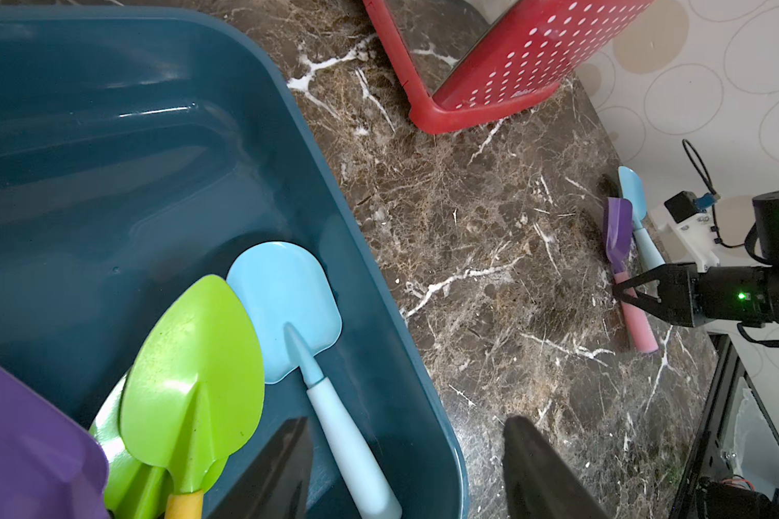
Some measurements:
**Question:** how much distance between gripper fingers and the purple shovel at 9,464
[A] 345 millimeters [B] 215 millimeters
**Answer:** B

